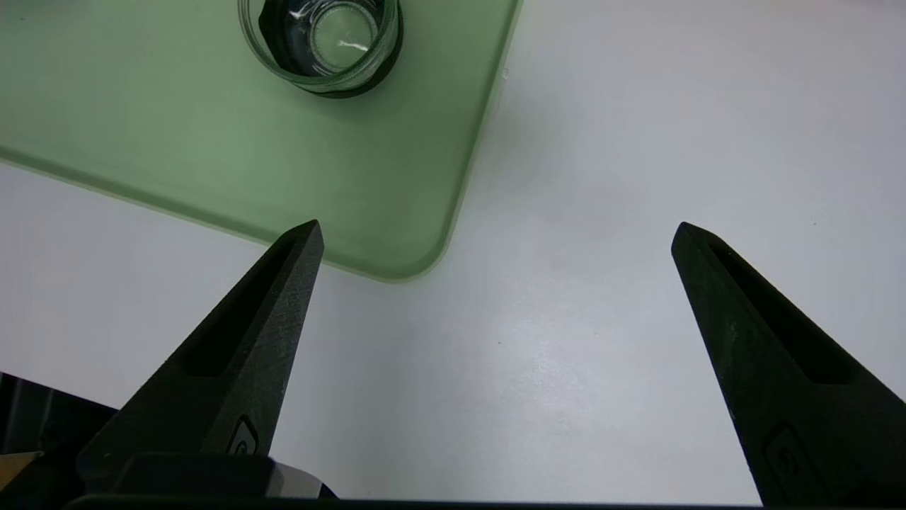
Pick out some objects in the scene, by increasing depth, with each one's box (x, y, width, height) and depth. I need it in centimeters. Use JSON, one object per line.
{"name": "clear glass cup", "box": [238, 0, 165, 97], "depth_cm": 27.1}
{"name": "green tray", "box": [0, 0, 520, 280], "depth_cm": 28.1}

